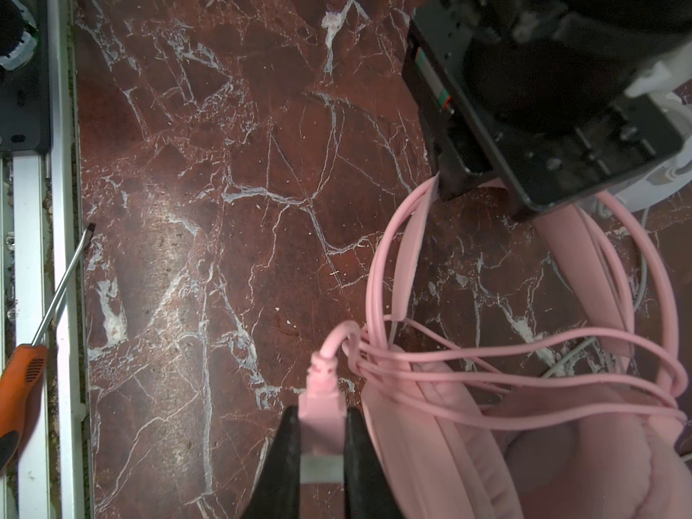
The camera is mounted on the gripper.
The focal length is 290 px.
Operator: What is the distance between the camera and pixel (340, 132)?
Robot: I'd estimate 29.1 cm.
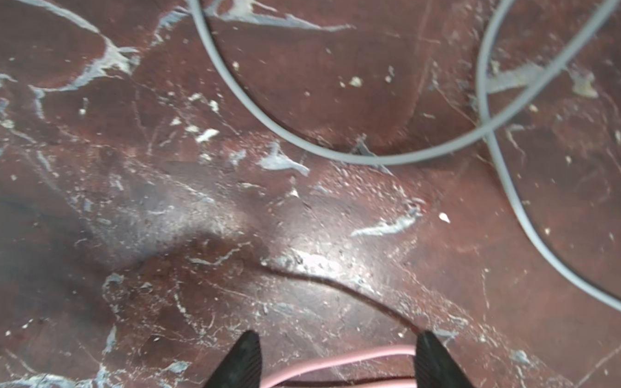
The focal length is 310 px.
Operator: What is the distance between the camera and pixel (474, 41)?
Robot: I'd estimate 12.4 cm.
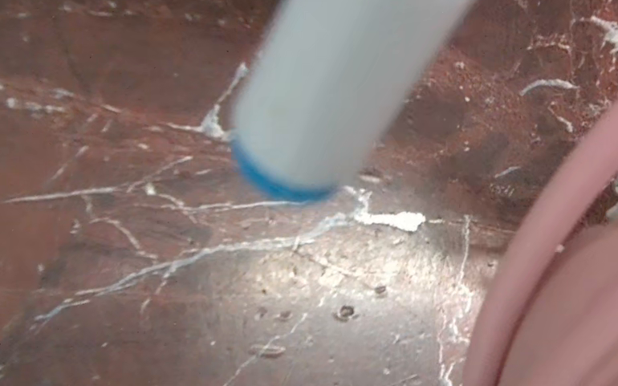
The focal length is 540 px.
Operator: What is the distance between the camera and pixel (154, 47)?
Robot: I'd estimate 15.0 cm.
